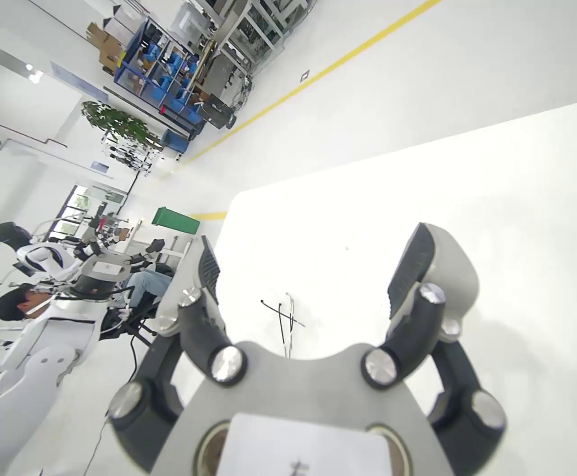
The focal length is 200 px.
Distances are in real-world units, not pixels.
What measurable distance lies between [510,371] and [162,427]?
0.275 metres

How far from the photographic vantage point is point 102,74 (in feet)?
12.315

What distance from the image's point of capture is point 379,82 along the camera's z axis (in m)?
1.464

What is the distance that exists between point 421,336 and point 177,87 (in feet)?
17.465

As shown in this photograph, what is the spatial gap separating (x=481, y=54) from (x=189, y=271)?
63.22 inches

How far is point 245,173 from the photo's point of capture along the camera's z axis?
2.391 meters

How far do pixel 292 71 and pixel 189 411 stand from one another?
3.215 metres

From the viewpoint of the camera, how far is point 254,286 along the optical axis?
47.6 centimetres

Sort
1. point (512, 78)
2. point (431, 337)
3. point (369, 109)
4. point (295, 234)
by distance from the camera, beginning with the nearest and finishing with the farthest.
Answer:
1. point (431, 337)
2. point (295, 234)
3. point (512, 78)
4. point (369, 109)

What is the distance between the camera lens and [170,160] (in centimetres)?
528.0

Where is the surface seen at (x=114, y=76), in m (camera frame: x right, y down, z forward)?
(-3.492, -2.661, 3.664)

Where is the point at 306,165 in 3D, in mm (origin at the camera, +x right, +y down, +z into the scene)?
(3, -478, 1676)

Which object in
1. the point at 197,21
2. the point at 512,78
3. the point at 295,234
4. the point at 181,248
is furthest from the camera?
the point at 197,21

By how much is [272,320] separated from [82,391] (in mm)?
4806

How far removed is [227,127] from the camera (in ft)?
11.657

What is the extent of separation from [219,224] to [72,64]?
14.302 ft

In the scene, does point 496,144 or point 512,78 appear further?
point 512,78

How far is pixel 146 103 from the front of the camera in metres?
4.105

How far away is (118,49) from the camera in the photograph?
3464 millimetres

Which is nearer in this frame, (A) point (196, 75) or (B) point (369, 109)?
(B) point (369, 109)

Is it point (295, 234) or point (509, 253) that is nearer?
point (509, 253)

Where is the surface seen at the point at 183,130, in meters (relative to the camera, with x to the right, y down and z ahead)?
(-2.815, -2.122, 4.597)

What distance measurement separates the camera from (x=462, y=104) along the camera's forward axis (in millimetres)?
1004
